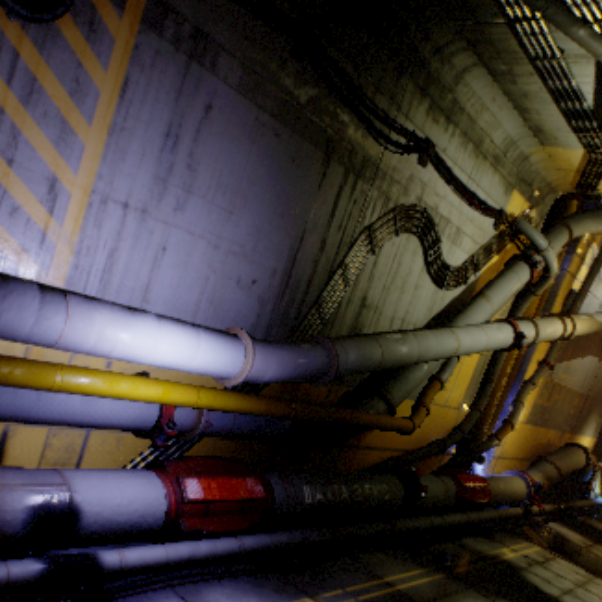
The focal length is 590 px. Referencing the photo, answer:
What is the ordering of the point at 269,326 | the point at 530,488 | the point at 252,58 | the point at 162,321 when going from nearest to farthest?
the point at 162,321 < the point at 252,58 < the point at 269,326 < the point at 530,488

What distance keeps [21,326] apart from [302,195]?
4.33m

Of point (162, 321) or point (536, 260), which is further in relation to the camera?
point (536, 260)

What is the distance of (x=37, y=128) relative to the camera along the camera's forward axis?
5.51 metres

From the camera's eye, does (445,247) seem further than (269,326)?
Yes

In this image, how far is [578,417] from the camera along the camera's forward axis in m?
19.5

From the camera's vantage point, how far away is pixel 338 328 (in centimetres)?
914

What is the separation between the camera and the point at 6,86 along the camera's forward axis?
17.3 feet

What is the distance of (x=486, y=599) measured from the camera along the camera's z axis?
7625 millimetres

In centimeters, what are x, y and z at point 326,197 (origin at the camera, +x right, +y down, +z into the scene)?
(36, -133, 828)

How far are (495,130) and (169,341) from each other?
775 cm

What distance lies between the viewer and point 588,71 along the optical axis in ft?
27.7

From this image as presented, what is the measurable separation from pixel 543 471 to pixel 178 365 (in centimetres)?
1274

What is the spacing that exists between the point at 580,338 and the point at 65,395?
51.6ft

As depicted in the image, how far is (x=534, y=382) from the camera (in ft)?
47.7

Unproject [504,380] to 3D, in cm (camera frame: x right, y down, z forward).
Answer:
(474, 189, 1353)

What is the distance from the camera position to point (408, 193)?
31.3 feet

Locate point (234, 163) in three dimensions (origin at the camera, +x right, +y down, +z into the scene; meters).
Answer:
(-0.75, -1.50, 7.08)

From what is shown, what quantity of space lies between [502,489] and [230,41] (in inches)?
416

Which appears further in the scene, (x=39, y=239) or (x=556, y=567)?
(x=556, y=567)

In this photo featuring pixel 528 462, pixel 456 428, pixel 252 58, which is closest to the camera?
pixel 252 58

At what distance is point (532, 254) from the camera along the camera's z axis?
38.1 feet

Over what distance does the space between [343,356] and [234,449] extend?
215 centimetres
